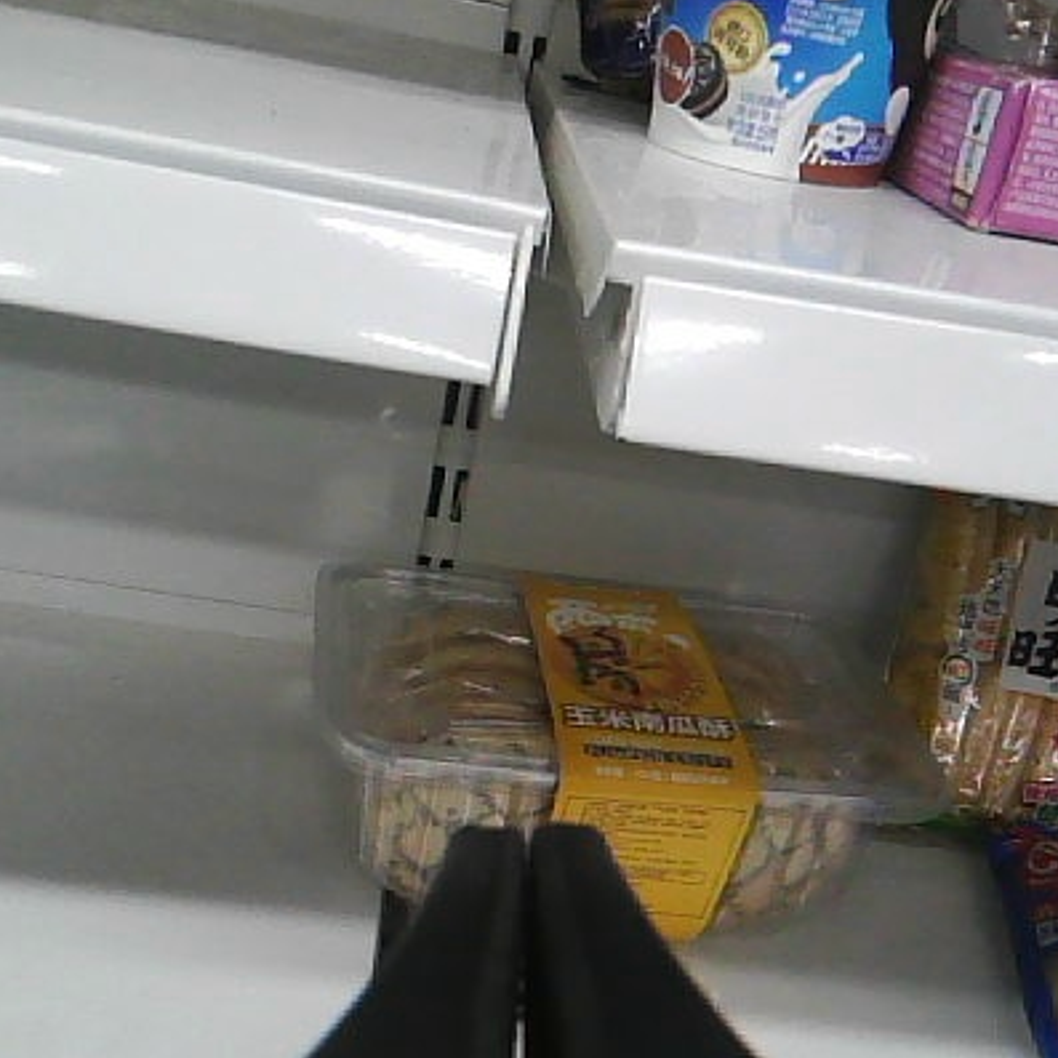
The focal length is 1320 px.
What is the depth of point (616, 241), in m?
0.235
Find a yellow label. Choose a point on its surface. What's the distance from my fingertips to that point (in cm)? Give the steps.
Where the fingertips would meet: pixel (534, 921), depth ≈ 12.0 cm
Yellow label: pixel (600, 728), depth ≈ 47.7 cm
Forward = object depth - fingertip depth = 47.7 - 12.0 = 35.7 cm
Right of the fingertips ≈ 2.4 cm
Down from the fingertips ≈ 1.9 cm
Distance = √(forward² + right² + down²) = √(35.7² + 2.4² + 1.9²) = 35.8 cm
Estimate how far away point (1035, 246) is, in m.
0.311
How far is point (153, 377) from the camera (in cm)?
60.9
